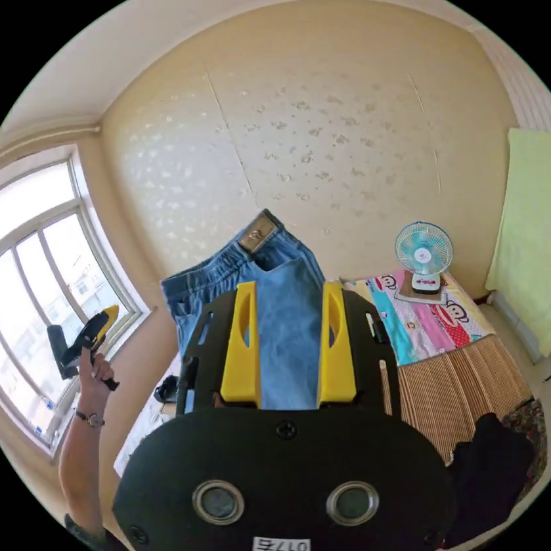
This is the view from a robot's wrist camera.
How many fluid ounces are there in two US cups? Two US cups hold 16 US fluid ounces.
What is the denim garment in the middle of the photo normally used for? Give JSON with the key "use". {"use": "wearing on the lower body"}
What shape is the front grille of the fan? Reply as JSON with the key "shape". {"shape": "round"}
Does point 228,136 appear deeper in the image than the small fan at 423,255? Yes
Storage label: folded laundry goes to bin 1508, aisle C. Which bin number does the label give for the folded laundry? The folded laundry goes to bin 1508.
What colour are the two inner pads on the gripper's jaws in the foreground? Bright yellow
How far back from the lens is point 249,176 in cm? 123.8 centimetres
